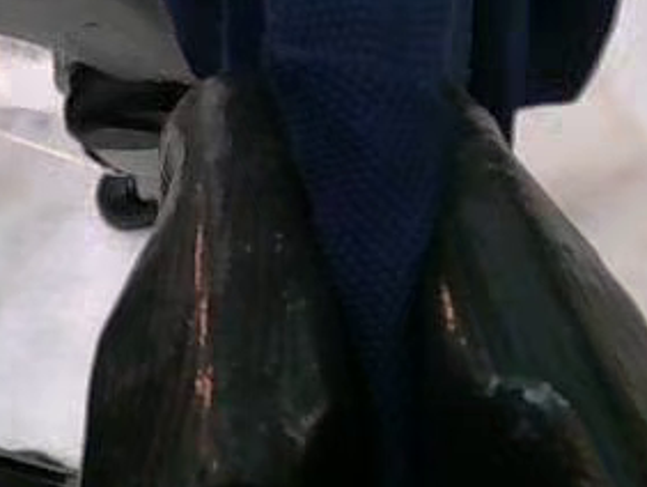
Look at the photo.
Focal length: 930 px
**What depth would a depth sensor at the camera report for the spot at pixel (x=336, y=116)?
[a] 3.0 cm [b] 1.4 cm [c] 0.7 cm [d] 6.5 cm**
d

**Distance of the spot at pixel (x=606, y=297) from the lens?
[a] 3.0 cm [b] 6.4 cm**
b

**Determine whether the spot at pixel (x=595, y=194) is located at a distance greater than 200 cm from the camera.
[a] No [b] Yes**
a

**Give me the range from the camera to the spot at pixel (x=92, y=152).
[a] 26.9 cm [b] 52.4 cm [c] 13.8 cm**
b

